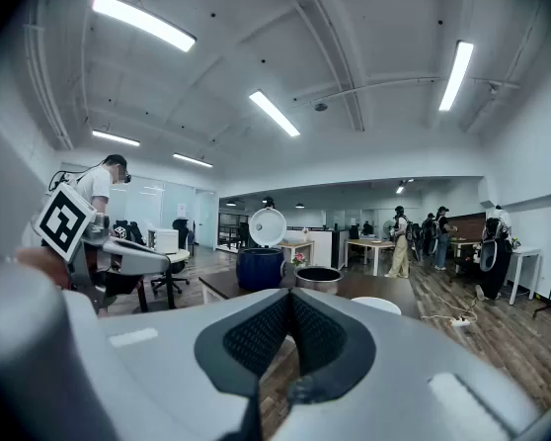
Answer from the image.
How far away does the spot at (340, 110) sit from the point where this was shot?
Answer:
250 centimetres
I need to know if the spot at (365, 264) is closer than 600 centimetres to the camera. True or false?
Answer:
true
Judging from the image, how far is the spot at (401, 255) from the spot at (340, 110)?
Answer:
329 centimetres
